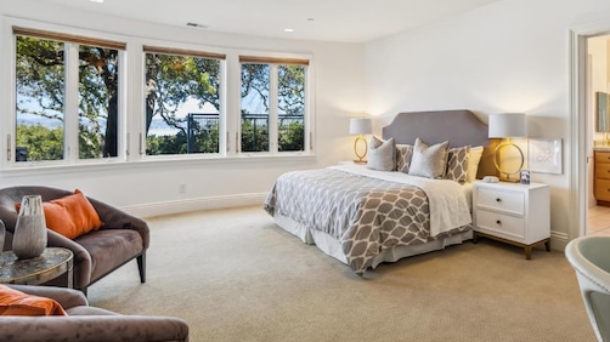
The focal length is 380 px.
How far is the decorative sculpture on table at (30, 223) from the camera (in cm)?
200.3
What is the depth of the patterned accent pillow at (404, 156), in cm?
486.7
